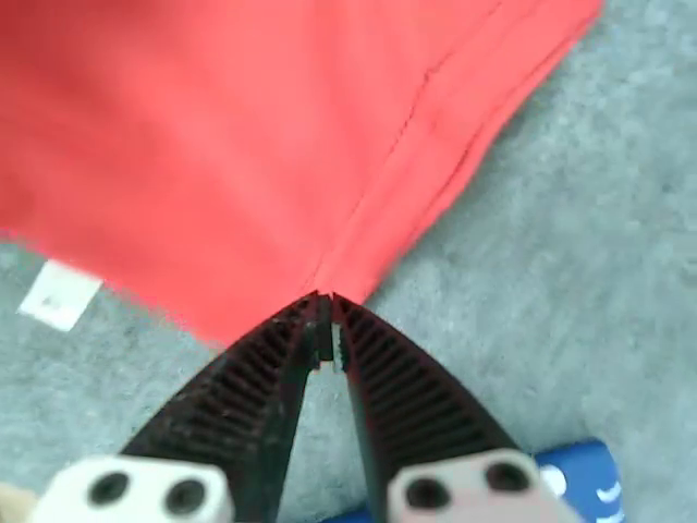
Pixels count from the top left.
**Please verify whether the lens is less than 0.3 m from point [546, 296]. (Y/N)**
Y

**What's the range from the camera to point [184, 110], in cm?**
15.1 cm

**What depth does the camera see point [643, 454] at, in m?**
0.216 m

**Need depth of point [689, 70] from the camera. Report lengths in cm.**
15.8 cm

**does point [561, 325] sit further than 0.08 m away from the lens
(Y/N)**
Y

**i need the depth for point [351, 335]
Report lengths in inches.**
4.7 in

